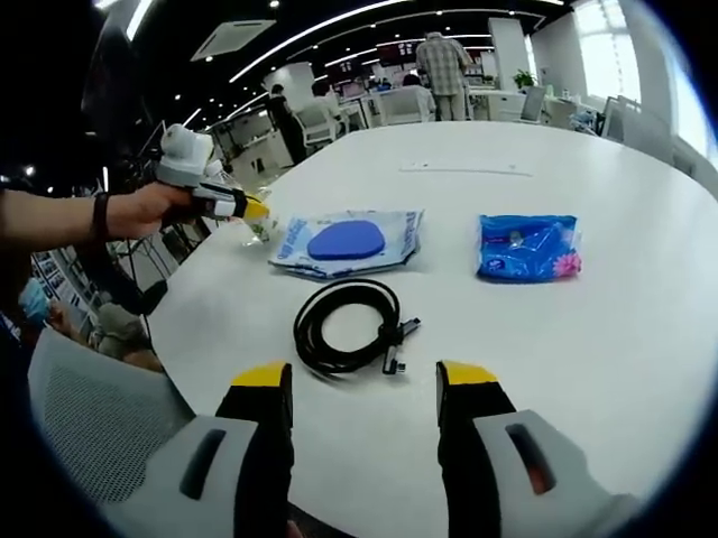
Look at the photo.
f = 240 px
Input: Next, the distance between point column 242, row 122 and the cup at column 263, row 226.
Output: 5.865 m or so.
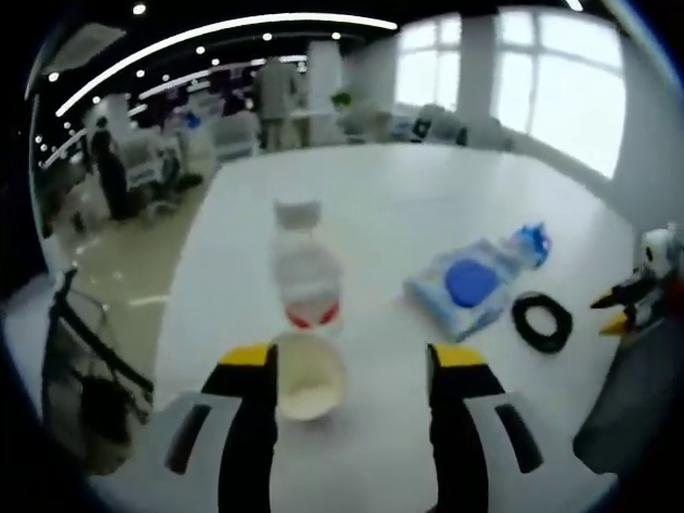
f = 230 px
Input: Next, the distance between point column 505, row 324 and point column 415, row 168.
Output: 0.628 m or so.
